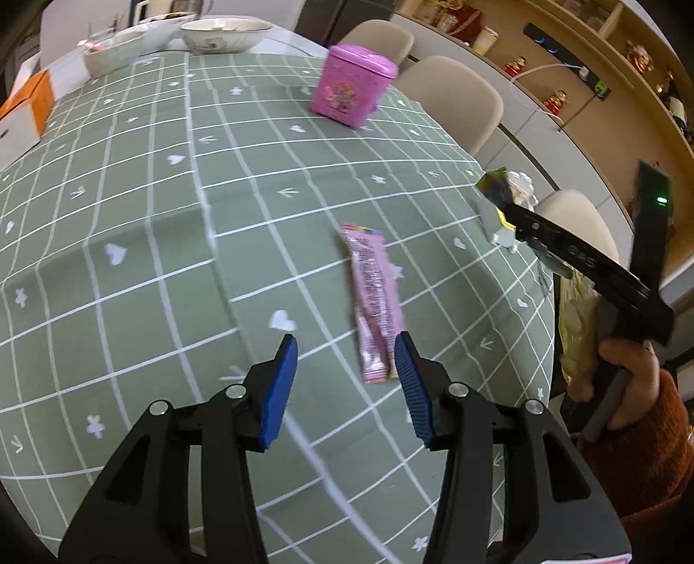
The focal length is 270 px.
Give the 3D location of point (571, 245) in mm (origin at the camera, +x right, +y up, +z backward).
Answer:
(151, 21, -129)

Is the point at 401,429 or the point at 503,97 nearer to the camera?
the point at 401,429

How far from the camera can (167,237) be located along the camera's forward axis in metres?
0.145

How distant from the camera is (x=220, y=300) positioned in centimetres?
14.8

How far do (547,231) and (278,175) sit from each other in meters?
0.224

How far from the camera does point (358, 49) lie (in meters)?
0.225

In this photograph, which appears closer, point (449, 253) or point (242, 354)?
point (242, 354)

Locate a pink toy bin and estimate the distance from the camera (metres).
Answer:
[351,85], 0.240 metres

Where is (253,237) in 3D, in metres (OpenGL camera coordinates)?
(-0.063, 0.027, -0.177)

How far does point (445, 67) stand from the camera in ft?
2.237

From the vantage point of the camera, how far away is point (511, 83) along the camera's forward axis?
65.7 cm

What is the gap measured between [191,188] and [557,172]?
109.8 centimetres

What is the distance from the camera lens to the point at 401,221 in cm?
24.0

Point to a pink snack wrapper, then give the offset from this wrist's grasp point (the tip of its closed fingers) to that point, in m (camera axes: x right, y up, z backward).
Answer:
(372, 295), offset (0.019, 0.022, -0.049)

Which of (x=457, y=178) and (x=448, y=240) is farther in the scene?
(x=457, y=178)

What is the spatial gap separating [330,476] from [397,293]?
13.8 cm

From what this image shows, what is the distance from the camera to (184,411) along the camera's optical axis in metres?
0.068

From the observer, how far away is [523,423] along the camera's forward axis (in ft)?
0.186

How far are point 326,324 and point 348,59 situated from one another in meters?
0.264
